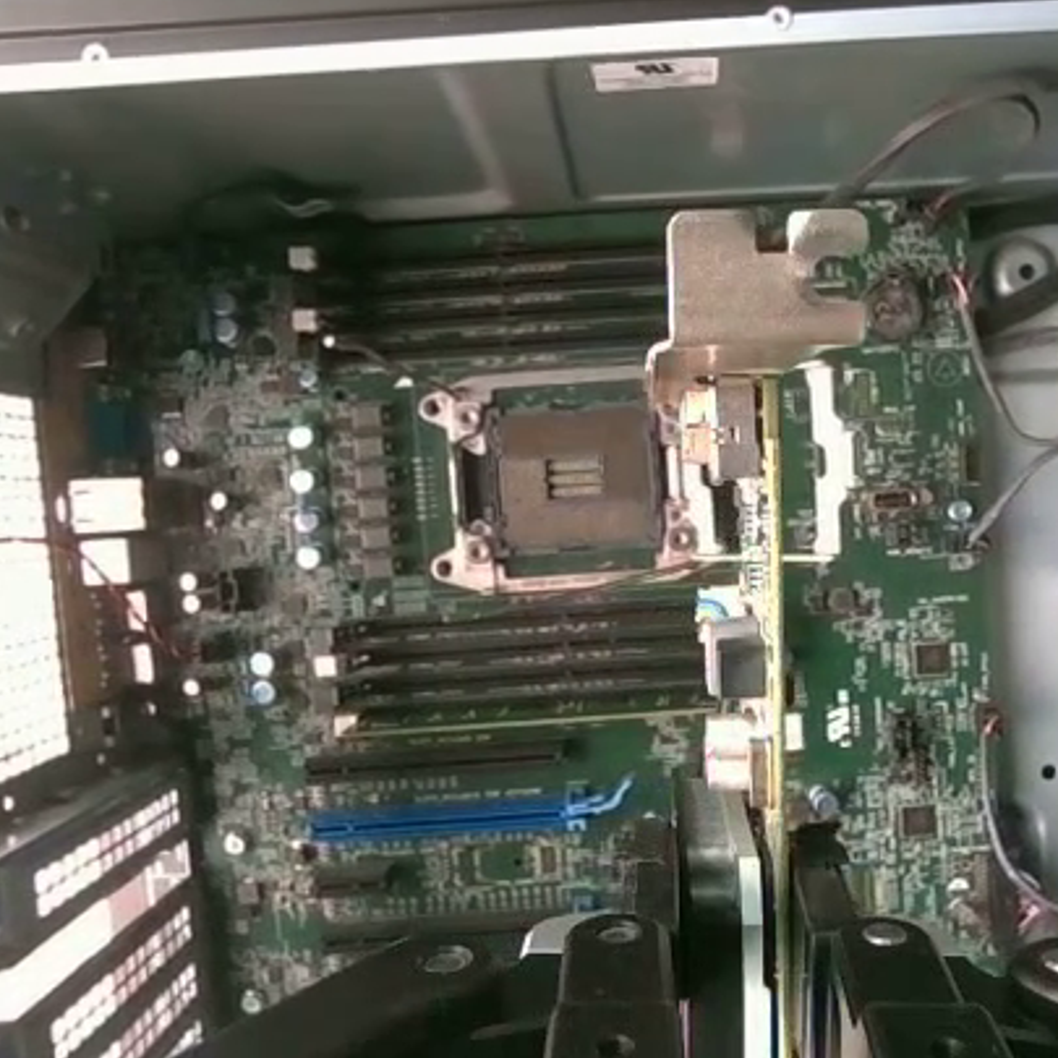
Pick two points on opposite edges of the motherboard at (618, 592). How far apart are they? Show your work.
Physical span ≈ 28.2 cm
Edge pixels: (168, 624), (974, 567)
Span in the image = √((974 − 168)² + (624 − 567)²) = 808 px
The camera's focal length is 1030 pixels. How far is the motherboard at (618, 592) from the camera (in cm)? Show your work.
Depth = focal length × physical span ÷ span in the image = 1030 × 28.2 ÷ 808 = 35.9 cm
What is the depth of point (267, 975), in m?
0.367
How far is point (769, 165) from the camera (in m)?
0.324
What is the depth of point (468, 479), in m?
0.356
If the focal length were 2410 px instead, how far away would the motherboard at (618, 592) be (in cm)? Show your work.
Depth = focal length × physical span ÷ span in the image = 2410 × 28.2 ÷ 808 = 84.1 cm
